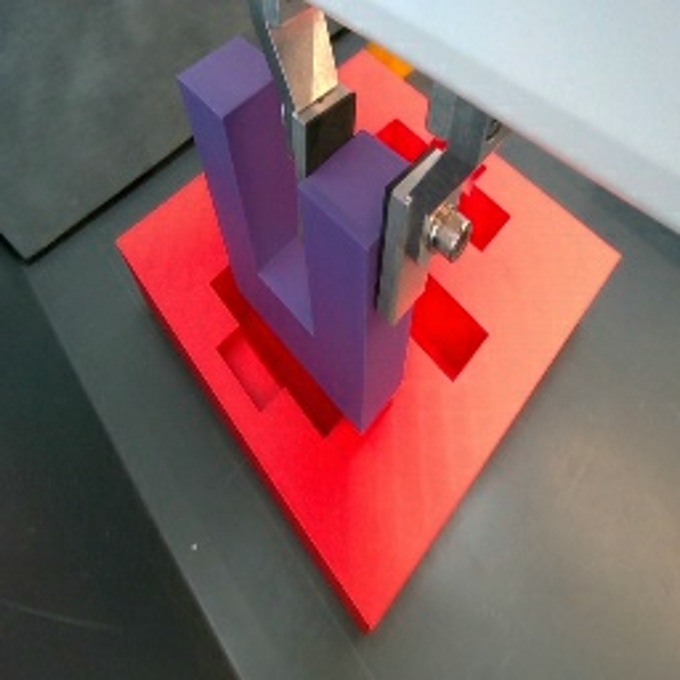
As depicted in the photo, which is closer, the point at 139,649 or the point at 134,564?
the point at 139,649

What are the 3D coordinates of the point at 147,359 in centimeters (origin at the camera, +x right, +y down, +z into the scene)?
(-13.0, 0.9, 29.3)

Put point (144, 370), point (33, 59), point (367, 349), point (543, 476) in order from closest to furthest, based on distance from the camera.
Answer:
point (367, 349) → point (543, 476) → point (144, 370) → point (33, 59)

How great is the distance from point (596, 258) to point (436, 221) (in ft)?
0.66

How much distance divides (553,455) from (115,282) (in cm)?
32.7

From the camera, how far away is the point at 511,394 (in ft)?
0.73

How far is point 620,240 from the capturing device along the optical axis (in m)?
0.34

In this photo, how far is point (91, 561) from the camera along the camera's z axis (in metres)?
0.19

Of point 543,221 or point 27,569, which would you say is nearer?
point 27,569

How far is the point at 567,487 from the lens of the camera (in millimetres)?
257

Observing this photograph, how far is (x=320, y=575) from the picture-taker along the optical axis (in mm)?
237

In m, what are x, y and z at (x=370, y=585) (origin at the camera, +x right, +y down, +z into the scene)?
(0.017, 0.082, 0.187)

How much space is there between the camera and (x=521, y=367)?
22.9cm

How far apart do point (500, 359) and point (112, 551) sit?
0.709 feet

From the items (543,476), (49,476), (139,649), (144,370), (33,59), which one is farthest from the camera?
(33,59)

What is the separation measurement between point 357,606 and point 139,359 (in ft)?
0.66

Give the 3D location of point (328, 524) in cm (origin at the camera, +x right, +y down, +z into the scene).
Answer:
(-0.2, 6.5, 19.7)

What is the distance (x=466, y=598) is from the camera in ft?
0.76

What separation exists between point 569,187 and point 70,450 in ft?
1.32

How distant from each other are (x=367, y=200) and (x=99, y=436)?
221mm

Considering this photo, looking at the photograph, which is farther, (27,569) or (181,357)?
(181,357)

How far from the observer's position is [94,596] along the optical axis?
0.17 m

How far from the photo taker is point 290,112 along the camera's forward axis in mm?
129
